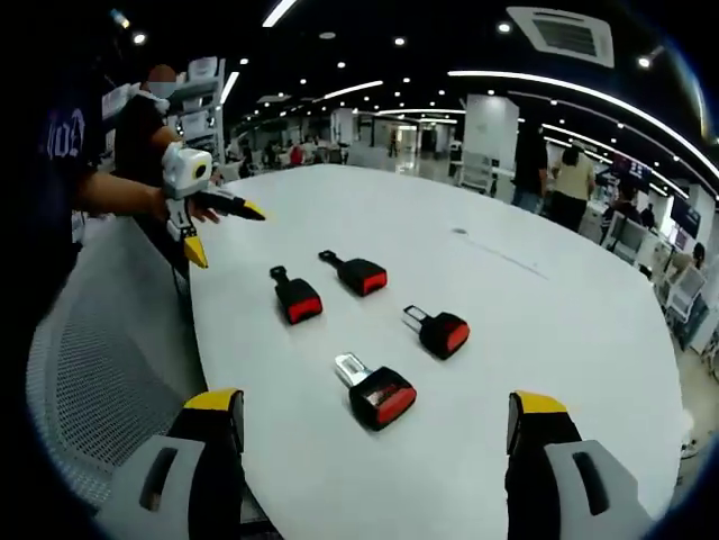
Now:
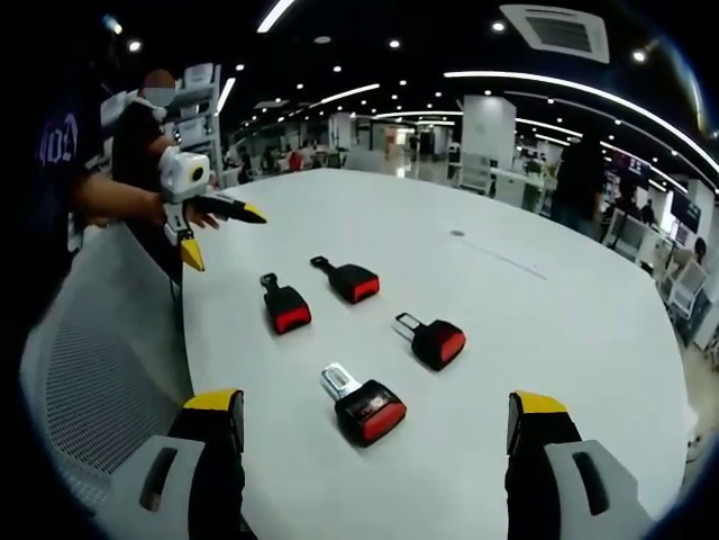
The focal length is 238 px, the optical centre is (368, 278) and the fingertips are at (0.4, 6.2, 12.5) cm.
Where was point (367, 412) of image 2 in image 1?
[381, 397]
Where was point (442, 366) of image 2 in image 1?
[448, 355]
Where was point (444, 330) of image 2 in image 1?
[449, 322]
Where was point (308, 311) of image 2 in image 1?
[319, 302]
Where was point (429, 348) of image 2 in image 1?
[436, 338]
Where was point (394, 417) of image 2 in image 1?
[406, 402]
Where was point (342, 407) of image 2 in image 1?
[356, 393]
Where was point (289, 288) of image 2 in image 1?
[300, 280]
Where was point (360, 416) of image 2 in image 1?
[374, 401]
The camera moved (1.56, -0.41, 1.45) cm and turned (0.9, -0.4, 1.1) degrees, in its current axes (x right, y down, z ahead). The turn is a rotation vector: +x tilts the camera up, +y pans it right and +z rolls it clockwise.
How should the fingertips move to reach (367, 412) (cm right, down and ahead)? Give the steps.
Match in image 1: (381, 397)
Lens distortion: too large to triangulate
Estimated depth ≈ 17.6 cm
Right of the camera ≈ 0.0 cm
Down from the camera ≈ 11.1 cm
Offset = (right, down, depth) − fingertips = (0.0, 11.1, 17.6) − (0.4, 6.2, 12.5) = (-0.4, 4.9, 5.1) cm
Would closing now pinch that exact spot? no
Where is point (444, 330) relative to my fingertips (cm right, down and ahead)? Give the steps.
Match in image 1: (449, 322)
Lens distortion: small
With the camera's turn undone = (449, 322) rotated by (-0.9, 0.4, -1.1) degrees = (452, 324)
Disparity in x = 452 − 444 = 8 px, too small to triangulate
Estimated depth ≈ 25.2 cm
Right of the camera ≈ 8.5 cm
Down from the camera ≈ 5.8 cm
Offset = (right, down, depth) − fingertips = (8.5, 5.8, 25.2) − (0.4, 6.2, 12.5) = (8.1, -0.4, 12.7) cm
Would closing now pinch that exact spot? no
